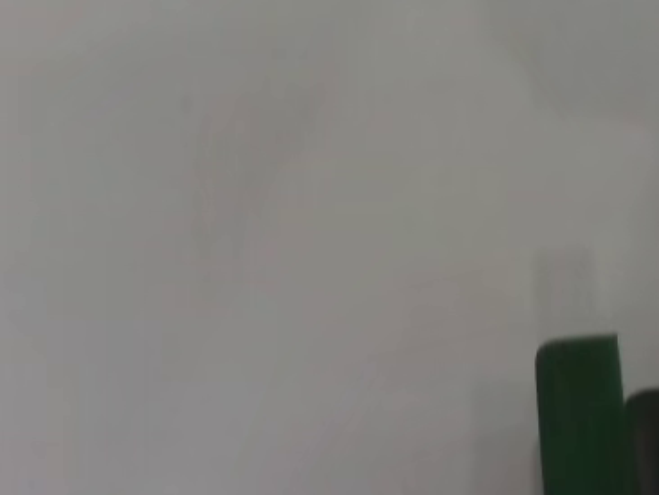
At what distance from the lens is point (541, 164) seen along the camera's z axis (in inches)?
12.26

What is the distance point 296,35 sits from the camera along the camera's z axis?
14.48 inches

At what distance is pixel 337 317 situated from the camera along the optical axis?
33.0 cm

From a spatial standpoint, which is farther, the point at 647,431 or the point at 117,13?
the point at 117,13

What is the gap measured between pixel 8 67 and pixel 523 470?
25.8 centimetres

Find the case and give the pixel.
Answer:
[580, 492]

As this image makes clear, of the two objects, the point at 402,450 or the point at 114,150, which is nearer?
the point at 402,450

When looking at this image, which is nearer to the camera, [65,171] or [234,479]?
[234,479]

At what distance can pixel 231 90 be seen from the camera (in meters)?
0.374

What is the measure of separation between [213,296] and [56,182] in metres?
0.086

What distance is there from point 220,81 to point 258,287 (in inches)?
3.06

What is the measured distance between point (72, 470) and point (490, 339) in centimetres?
14.8

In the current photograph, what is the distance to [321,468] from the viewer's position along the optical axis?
320 millimetres

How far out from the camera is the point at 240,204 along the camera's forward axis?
1.179ft

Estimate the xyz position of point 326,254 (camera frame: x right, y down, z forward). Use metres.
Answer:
(-0.001, 0.002, 0.338)

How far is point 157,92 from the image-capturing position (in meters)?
0.390

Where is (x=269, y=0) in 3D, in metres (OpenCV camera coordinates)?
(-0.021, -0.085, 0.378)

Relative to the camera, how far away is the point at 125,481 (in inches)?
13.84
